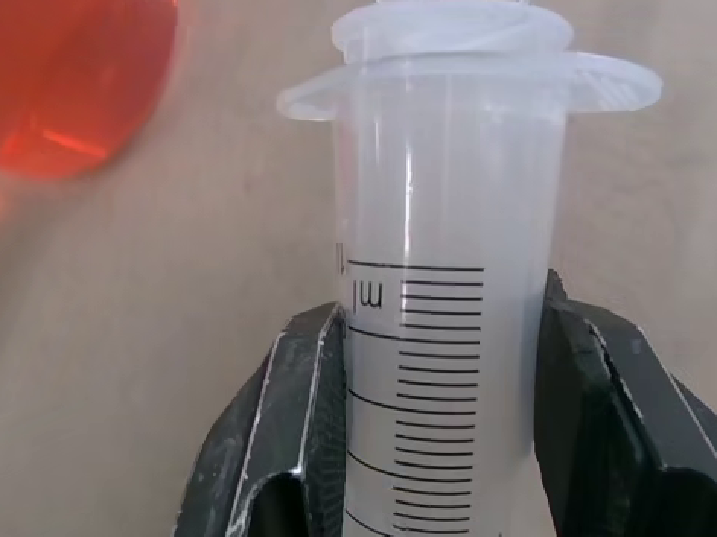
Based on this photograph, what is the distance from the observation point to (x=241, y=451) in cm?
6.3

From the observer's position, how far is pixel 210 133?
0.158 metres

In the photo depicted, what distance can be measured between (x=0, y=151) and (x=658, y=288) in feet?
0.534

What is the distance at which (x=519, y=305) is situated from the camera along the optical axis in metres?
0.081

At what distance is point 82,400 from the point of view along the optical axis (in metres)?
0.143

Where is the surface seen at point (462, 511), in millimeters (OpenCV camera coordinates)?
(15, 36, 86)

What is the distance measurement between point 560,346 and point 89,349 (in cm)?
11.7

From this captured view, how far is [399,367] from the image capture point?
3.19 inches

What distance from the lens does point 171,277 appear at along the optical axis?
14.6cm

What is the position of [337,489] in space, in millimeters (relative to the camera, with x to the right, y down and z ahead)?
(-3, 29, 77)

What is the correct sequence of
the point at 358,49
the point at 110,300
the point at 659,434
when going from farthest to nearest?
the point at 110,300, the point at 358,49, the point at 659,434

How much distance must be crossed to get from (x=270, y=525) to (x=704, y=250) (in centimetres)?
9.7

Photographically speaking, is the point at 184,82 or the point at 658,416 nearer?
the point at 658,416

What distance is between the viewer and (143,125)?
167 mm

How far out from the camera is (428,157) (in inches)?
3.06

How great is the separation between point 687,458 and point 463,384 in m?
0.030

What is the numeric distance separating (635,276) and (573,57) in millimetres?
55

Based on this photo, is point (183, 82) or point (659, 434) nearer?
point (659, 434)

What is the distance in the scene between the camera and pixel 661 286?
11.5 centimetres

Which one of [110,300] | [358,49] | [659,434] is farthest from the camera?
[110,300]

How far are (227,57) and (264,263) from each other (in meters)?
0.062

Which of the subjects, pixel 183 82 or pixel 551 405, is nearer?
pixel 551 405

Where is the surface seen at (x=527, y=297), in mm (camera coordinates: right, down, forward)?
(23, 4, 82)
